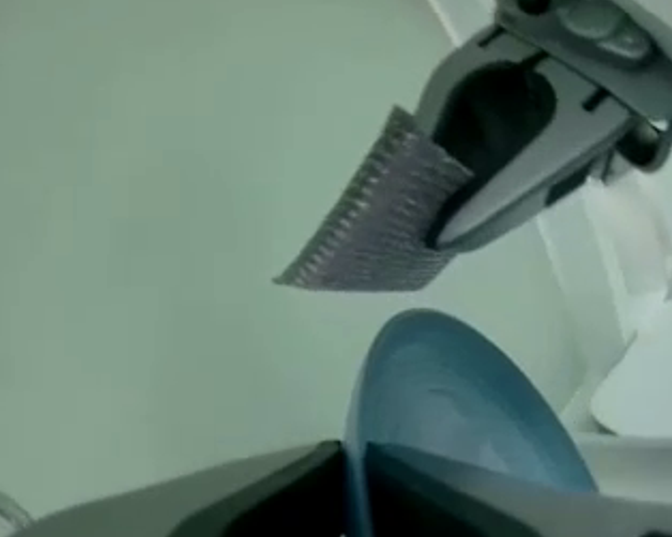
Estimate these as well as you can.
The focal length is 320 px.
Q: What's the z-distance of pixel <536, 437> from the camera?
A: Around 18.0 cm.
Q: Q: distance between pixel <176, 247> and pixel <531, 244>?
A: Around 98.9 cm.
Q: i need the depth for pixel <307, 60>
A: Around 66.2 cm.
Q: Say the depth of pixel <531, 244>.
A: Around 93.6 cm.
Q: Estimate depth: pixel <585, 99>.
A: Around 10.5 cm.
